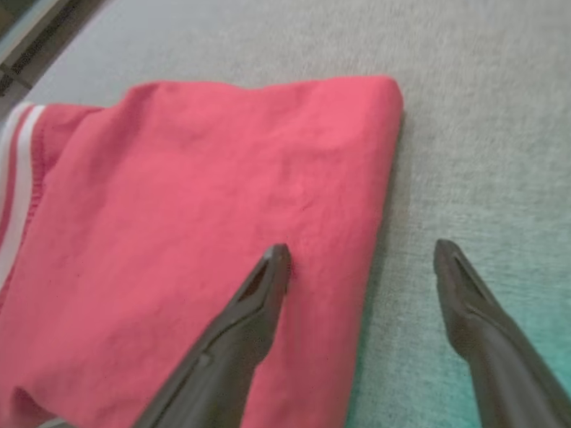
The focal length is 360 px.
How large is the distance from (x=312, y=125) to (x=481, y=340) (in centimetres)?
9.4

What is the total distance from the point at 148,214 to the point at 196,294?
0.044 metres

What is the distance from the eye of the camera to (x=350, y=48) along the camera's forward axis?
0.185m

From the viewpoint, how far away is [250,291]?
3.64 inches

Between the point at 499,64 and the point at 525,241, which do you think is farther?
the point at 499,64

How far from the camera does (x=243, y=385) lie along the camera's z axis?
0.076 meters

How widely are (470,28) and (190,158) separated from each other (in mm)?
133

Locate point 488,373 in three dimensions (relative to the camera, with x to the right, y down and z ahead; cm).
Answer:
(3.8, 3.1, 6.1)

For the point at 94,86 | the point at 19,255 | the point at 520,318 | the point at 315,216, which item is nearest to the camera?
the point at 520,318

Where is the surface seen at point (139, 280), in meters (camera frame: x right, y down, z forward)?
(-0.051, 0.024, 0.137)

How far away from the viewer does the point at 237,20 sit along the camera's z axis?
272 mm

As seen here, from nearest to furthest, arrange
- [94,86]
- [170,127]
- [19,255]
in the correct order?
[170,127] < [19,255] < [94,86]

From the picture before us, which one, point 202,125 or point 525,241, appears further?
point 202,125

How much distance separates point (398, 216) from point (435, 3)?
118 millimetres

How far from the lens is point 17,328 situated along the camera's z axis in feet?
0.570

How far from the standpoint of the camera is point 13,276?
0.188 meters

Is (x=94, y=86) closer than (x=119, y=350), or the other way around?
(x=119, y=350)

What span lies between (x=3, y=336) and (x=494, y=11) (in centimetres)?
26.4

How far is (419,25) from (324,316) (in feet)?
0.479

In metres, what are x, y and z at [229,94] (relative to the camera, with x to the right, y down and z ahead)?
(-0.023, -0.050, 0.159)

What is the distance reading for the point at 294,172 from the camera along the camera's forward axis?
0.127m

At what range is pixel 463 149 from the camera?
12.3 centimetres

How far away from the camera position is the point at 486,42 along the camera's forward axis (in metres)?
0.139
